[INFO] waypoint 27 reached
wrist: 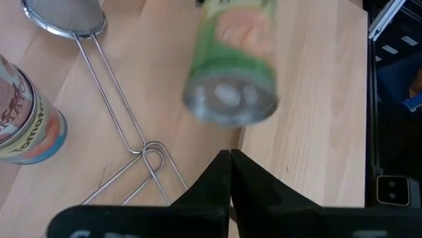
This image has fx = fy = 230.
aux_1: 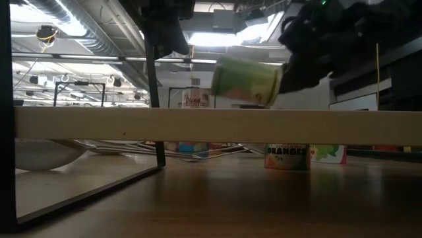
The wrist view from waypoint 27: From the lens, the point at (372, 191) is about 377 millimetres away.
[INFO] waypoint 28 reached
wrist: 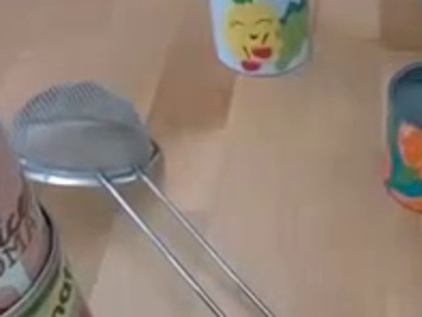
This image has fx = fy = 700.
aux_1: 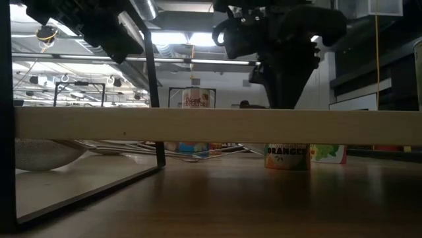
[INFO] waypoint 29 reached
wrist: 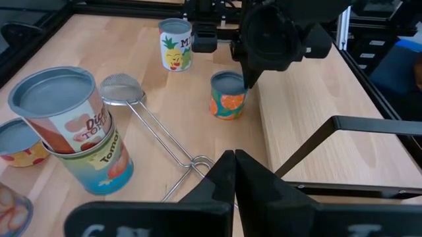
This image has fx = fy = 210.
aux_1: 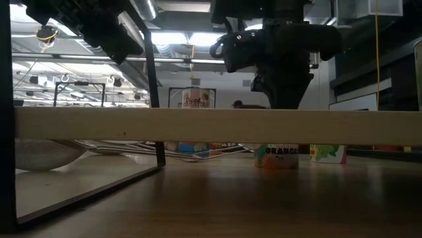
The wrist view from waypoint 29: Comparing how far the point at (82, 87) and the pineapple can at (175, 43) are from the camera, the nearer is the point at (82, 87).
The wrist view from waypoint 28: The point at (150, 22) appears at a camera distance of 522 millimetres.
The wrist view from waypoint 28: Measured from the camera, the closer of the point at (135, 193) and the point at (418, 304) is the point at (418, 304).
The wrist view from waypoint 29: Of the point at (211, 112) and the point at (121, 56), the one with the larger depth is the point at (121, 56).
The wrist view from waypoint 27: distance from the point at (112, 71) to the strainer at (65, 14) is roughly 75 millimetres
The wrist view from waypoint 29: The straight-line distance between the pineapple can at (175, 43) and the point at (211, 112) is 150 millimetres.
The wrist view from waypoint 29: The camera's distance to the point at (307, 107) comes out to 343 millimetres.
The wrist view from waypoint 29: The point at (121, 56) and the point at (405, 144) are 583 millimetres apart.
